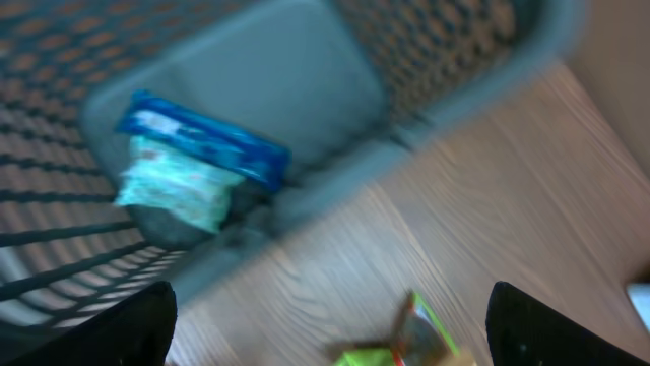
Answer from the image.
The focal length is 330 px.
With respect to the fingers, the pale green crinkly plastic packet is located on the left.
